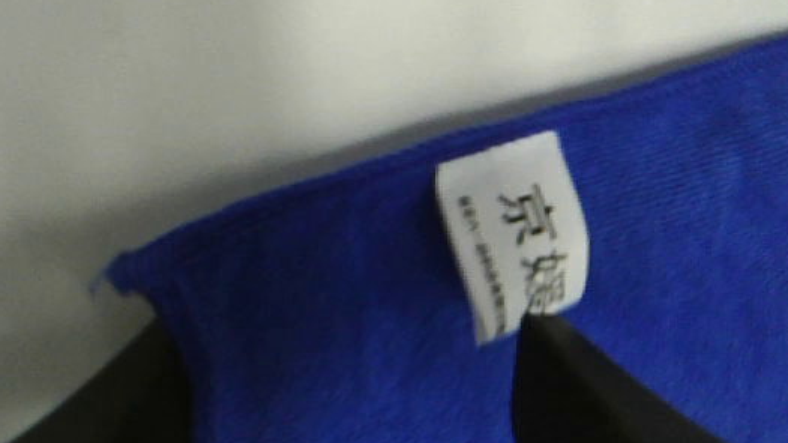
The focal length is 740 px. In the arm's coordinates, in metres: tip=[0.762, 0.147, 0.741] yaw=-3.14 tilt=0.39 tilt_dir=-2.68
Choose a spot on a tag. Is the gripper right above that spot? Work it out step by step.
Tag: at (517, 235)
Spot straight below the gripper: (337, 355)
Gap right in the picture ≈ 0.030 m
Gap up in the picture ≈ 0.021 m
Picture right, in the arm's axes = (cos(yaw), sin(yaw)) = (cos(-3.14), sin(-3.14)) = (-1.000, -0.002)
Picture up, in the arm's axes = (-sin(yaw), cos(yaw)) = (0.002, -1.000)
Move = gap right · picture right + gap up · picture up = 0.030 · (-1.000, -0.002) + 0.021 · (0.002, -1.000) = (-0.030, -0.021) m
Goal = tip + move = (0.762, 0.147) + (-0.030, -0.021) = (0.732, 0.126) m
Length of the move = √((-0.030)² + (-0.021)²) = 0.037 m
Lined up (within 0.02 m)? 0.037 ≥ 0.02, so no
